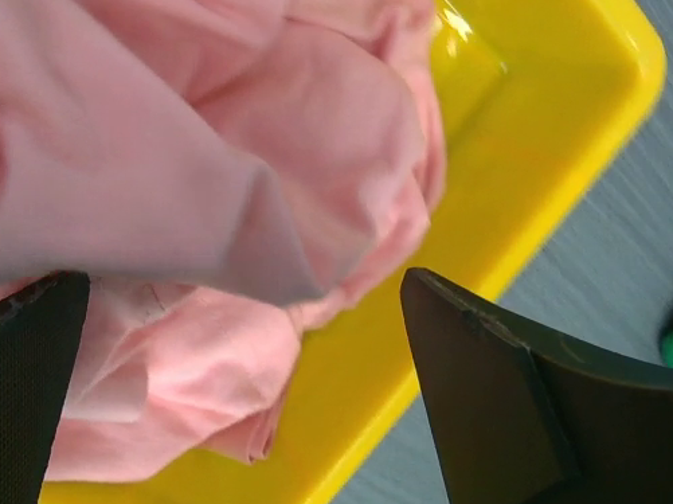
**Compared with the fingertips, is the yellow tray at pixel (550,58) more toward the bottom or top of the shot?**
Top

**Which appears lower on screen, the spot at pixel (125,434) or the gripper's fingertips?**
The spot at pixel (125,434)

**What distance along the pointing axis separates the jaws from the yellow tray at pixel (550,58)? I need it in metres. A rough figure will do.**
Around 0.09 metres

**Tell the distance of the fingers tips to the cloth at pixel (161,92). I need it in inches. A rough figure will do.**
Around 2 inches

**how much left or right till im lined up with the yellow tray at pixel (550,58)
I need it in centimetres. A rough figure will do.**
Right: 11 centimetres

